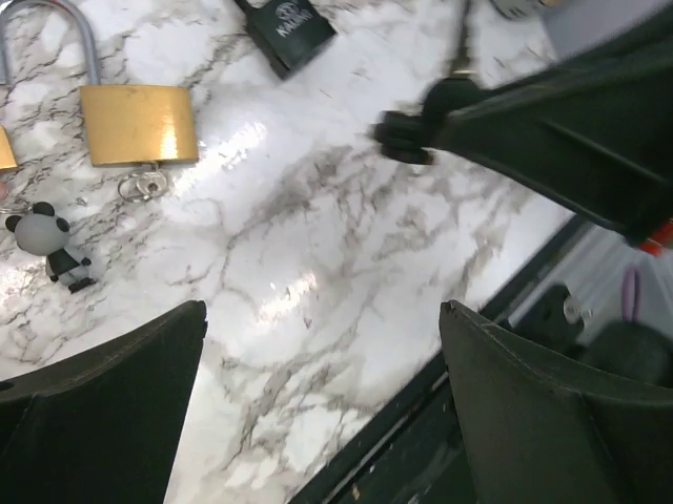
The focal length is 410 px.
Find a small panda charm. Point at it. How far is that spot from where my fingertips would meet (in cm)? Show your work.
Where the fingertips would meet: pixel (321, 309), depth ≈ 14.9 cm
Small panda charm: pixel (53, 247), depth ≈ 24.6 cm
Forward = object depth - fingertip depth = 24.6 - 14.9 = 9.7 cm
Right of the fingertips ≈ -16.6 cm
Down from the fingertips ≈ -2.5 cm
Straight-line distance = sqrt(forward^2 + right^2 + down^2) = sqrt(9.7^2 + (-16.6)^2 + (-2.5)^2) = 19.4 cm
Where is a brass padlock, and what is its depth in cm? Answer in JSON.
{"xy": [137, 121], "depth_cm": 26.7}
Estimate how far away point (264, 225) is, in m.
0.32
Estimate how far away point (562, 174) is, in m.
0.16
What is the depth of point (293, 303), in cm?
33.3
